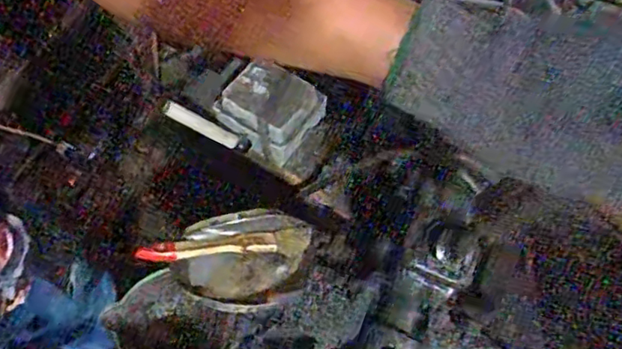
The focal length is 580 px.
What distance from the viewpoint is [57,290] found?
574mm

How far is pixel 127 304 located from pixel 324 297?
21.2 cm

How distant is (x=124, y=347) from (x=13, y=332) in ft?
0.363

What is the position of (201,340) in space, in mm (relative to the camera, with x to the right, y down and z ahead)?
(-120, 182, 630)

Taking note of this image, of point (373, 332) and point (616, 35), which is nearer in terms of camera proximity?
point (616, 35)

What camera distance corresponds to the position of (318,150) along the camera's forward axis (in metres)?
0.794

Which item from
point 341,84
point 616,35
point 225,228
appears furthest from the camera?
point 341,84

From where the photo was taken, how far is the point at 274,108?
0.818 m

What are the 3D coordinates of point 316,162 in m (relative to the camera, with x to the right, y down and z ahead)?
(0.008, -0.016, 0.797)

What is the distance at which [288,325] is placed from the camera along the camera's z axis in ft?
2.094

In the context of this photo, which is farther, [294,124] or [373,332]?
[294,124]

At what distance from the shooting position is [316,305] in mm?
632

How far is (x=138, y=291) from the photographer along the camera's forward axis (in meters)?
0.624

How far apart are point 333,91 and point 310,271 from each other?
255mm

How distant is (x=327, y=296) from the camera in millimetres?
632

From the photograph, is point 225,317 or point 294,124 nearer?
point 225,317

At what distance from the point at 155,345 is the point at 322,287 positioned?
0.625 ft

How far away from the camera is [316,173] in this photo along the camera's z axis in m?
0.800

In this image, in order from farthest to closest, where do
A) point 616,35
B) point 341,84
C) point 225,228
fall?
1. point 341,84
2. point 225,228
3. point 616,35

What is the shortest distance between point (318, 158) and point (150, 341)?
0.324 meters

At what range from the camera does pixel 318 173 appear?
79.9cm

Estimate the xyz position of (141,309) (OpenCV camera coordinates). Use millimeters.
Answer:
(-184, 146, 623)

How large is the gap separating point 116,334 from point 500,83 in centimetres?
50.5
